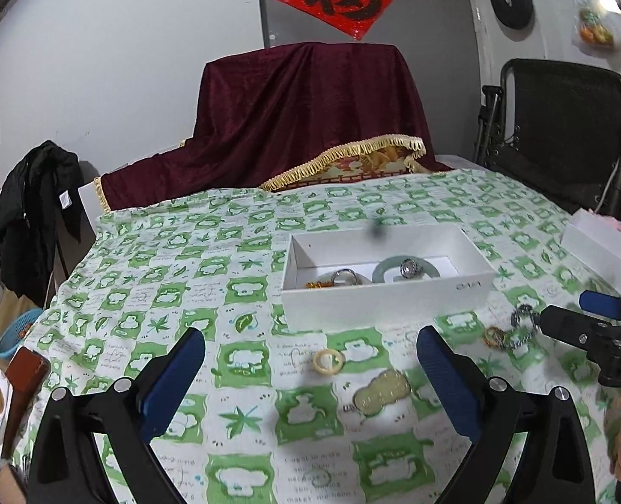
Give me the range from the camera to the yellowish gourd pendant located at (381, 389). approx. 0.16 m
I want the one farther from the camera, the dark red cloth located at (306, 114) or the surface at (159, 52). the surface at (159, 52)
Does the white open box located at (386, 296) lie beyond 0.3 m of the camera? no
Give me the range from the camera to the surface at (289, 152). approx. 0.49 m
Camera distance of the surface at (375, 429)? approx. 0.14 m
